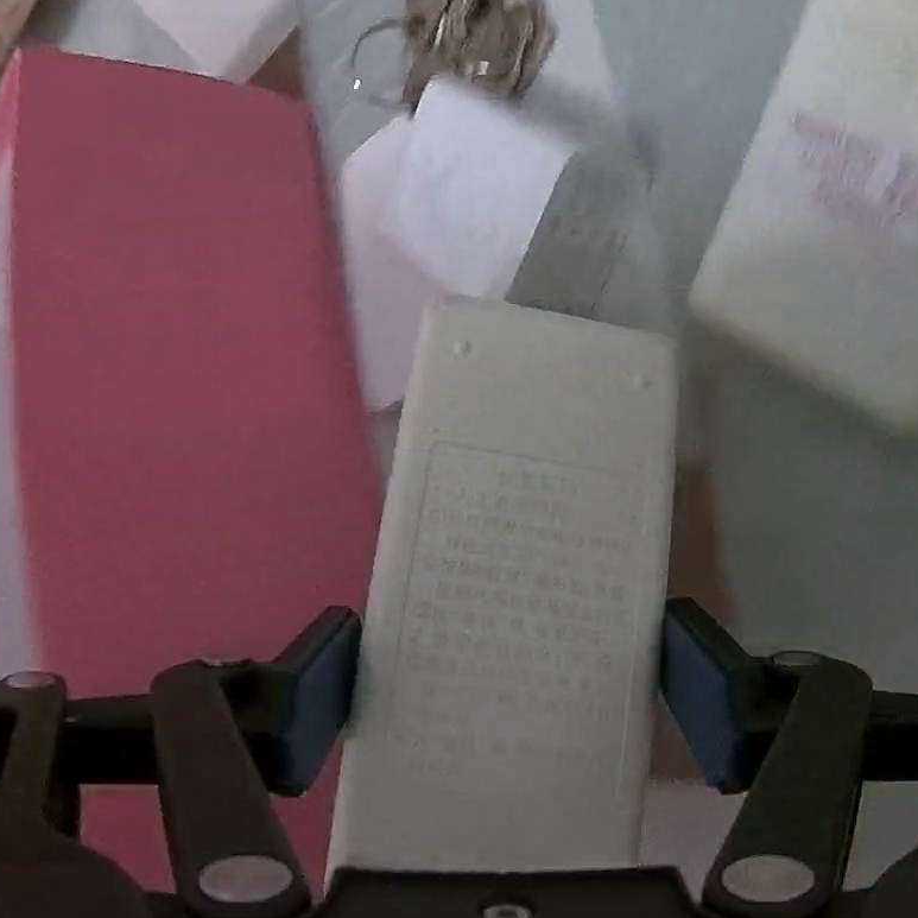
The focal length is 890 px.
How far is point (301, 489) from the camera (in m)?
0.247
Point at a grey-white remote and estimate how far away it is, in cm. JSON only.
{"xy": [529, 551], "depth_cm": 12.7}
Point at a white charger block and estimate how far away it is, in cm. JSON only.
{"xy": [481, 183], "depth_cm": 18.9}
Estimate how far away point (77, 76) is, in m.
0.242
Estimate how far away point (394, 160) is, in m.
0.250
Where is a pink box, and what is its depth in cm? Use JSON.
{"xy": [160, 373], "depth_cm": 22.9}
